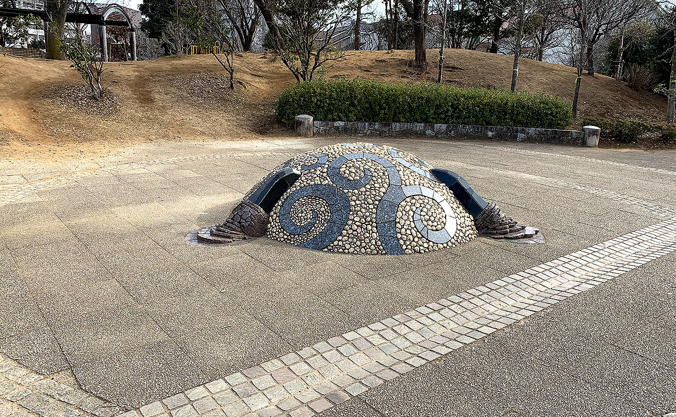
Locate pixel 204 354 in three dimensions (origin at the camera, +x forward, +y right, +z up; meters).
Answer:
(3.54, -0.96, -1.04)

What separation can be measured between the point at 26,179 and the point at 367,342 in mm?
7700

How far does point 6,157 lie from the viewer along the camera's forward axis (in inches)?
415

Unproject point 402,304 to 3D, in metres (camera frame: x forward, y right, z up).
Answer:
(4.37, 0.57, -0.84)

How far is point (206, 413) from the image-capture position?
294 centimetres

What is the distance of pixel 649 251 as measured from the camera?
5.79 m

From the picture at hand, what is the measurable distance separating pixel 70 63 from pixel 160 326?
1857cm

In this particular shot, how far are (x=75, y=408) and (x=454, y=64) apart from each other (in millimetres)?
20438

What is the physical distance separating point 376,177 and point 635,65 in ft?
65.5

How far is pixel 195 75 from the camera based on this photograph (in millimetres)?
18109

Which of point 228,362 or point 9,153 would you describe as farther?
point 9,153

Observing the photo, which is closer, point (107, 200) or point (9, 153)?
point (107, 200)

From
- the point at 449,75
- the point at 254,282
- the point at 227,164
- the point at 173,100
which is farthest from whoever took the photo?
the point at 449,75

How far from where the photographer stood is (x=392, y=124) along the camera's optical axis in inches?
578

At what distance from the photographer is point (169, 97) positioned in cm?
1634

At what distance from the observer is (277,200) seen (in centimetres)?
584

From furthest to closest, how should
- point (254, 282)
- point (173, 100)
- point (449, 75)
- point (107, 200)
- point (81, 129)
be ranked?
point (449, 75)
point (173, 100)
point (81, 129)
point (107, 200)
point (254, 282)

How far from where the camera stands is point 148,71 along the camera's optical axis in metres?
18.4

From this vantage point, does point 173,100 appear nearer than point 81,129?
No

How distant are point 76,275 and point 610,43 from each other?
86.6 ft

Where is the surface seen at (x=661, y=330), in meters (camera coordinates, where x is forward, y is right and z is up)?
(3.97, 2.59, -0.98)

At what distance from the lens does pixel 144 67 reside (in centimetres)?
1877

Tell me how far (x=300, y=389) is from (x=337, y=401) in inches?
10.5
